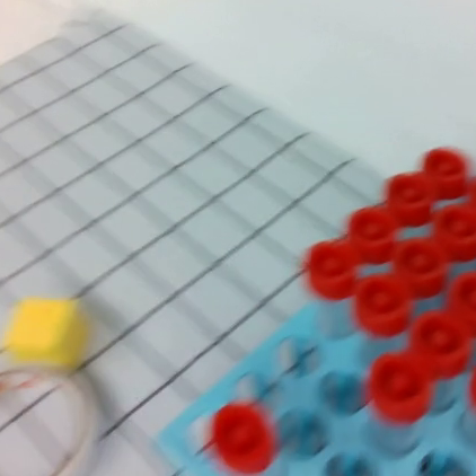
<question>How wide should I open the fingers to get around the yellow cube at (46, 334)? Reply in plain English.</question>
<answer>Around 4.8 cm, I'd say.</answer>
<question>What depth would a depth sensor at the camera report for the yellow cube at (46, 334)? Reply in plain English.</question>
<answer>About 41.8 cm from the camera.</answer>
